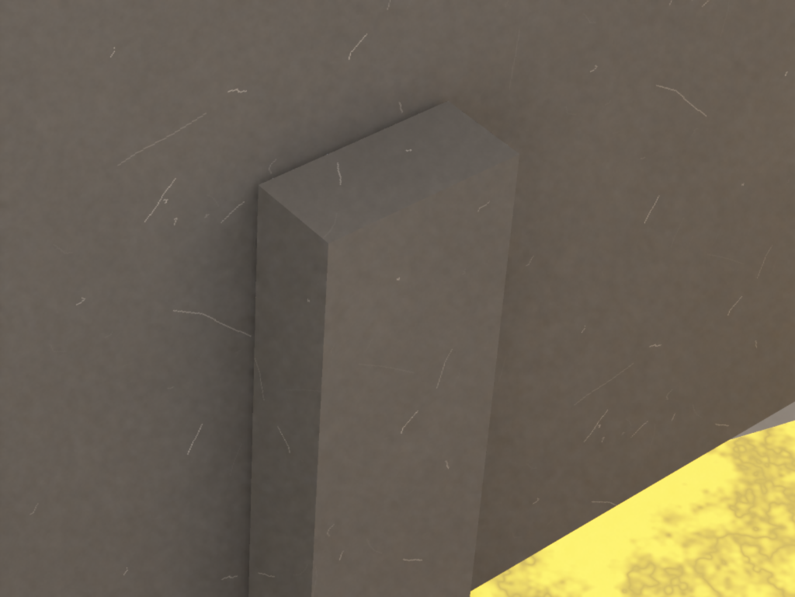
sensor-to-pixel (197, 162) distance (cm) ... 51
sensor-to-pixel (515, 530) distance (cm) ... 69
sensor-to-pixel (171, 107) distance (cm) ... 50
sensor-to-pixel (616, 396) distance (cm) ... 68
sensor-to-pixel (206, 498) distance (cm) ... 58
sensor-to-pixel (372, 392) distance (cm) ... 55
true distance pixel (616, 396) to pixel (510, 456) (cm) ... 4
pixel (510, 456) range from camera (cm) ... 66
